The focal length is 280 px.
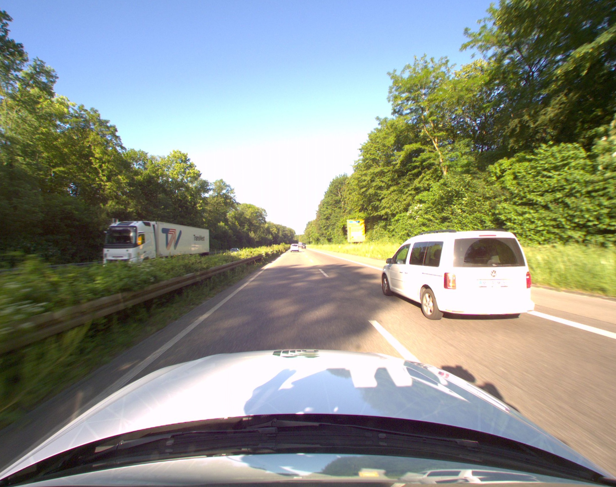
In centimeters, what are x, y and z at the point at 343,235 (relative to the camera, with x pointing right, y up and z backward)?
(829, 177, -6802)

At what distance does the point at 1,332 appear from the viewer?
2419 mm

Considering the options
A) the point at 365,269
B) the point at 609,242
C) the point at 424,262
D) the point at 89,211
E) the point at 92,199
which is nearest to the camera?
the point at 424,262

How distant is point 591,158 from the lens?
43.7 ft

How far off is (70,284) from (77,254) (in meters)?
25.8

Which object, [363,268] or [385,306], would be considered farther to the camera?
[363,268]

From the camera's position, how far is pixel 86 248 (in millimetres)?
24601

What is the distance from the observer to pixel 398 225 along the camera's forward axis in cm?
3452

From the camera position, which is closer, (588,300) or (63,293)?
(63,293)

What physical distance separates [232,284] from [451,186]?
18889mm

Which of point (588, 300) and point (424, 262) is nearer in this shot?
point (424, 262)

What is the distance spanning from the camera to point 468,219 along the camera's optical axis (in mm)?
20127

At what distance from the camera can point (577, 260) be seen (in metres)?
9.38

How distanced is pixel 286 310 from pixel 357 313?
65.1 inches

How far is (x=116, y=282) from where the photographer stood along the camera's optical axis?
182 inches

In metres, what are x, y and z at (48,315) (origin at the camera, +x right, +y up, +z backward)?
(-3.04, -0.84, -3.10)

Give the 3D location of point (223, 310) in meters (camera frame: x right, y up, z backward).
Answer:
(-2.02, -1.57, -6.50)

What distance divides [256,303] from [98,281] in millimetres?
3866

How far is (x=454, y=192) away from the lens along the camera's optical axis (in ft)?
69.6

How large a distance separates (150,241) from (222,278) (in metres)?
13.7

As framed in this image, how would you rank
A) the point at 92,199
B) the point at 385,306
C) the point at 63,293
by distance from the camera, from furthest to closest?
1. the point at 92,199
2. the point at 385,306
3. the point at 63,293

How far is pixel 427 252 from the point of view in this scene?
20.0ft

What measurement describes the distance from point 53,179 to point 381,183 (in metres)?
41.4
